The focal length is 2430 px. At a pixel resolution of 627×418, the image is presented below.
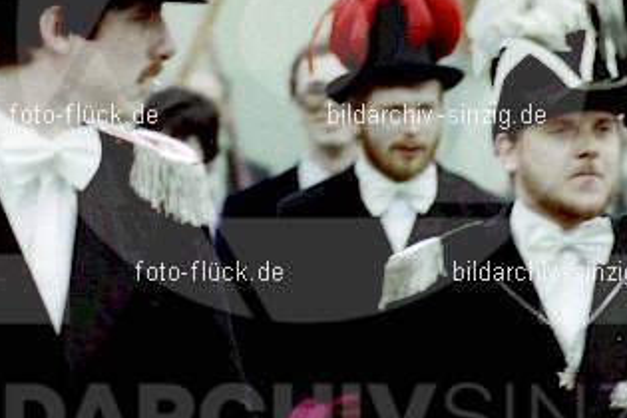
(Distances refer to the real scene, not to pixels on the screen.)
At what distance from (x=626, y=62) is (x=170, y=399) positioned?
1.47 metres

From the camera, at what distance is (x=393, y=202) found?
6.11 meters

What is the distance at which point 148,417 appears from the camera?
11.6ft

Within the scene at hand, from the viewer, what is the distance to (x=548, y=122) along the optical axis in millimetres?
4561

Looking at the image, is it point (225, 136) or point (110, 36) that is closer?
point (110, 36)

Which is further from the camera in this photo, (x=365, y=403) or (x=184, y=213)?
(x=365, y=403)

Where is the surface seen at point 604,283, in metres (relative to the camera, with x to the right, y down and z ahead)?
(0.55, 0.14, 4.57)

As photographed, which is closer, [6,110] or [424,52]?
[6,110]

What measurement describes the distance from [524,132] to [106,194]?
124cm

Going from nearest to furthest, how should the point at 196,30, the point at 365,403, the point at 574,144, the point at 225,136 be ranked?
the point at 574,144 < the point at 365,403 < the point at 225,136 < the point at 196,30

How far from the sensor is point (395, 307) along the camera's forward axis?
4.84m

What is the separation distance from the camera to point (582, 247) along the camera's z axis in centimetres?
456

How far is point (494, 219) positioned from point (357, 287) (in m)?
1.31

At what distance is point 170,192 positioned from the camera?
3.68 m

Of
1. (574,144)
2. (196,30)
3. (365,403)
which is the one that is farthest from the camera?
(196,30)

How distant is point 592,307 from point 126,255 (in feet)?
4.12

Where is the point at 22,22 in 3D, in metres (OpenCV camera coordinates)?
(-0.43, -0.27, 3.56)

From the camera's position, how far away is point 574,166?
4.54 m

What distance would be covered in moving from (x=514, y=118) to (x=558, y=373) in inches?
19.9

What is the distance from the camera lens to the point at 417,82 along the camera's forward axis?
19.9 feet

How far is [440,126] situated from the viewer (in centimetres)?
624

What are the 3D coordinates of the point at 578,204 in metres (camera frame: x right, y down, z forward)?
(0.49, -0.01, 4.53)

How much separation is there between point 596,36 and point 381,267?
146cm
